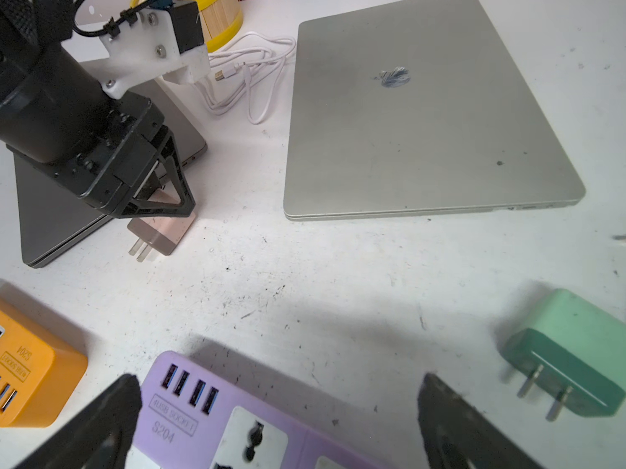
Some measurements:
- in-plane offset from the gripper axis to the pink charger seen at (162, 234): 4 inches to the left and 1 inch down
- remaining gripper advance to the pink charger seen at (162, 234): 6 inches
